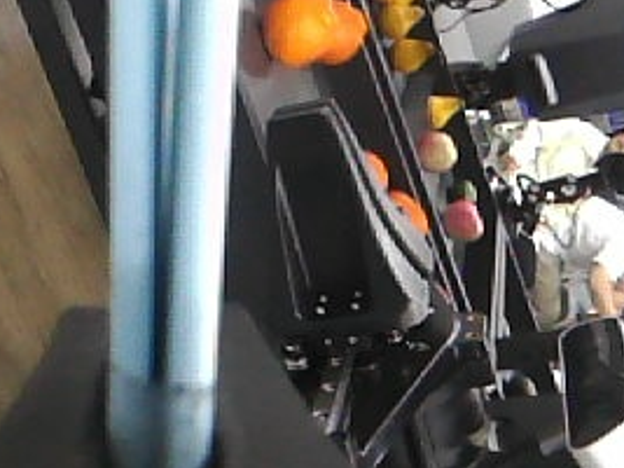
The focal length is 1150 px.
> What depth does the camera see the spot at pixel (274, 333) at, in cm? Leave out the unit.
41.9
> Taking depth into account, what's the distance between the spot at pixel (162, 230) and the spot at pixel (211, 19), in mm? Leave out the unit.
17
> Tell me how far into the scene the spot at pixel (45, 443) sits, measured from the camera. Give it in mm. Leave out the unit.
89
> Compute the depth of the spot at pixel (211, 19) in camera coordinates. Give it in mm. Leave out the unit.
87
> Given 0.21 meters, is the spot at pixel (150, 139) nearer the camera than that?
yep
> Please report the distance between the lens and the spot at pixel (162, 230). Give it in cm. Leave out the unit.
9.1
